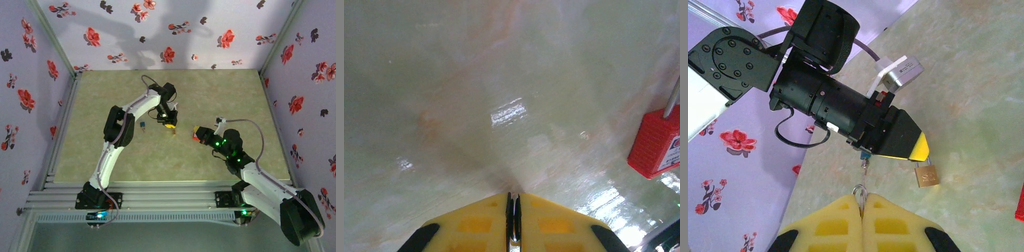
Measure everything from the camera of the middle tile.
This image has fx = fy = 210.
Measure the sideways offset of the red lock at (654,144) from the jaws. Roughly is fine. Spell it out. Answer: Right: ninety-five millimetres
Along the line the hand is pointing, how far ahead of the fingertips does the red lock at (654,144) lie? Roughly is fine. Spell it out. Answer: Forty-seven millimetres
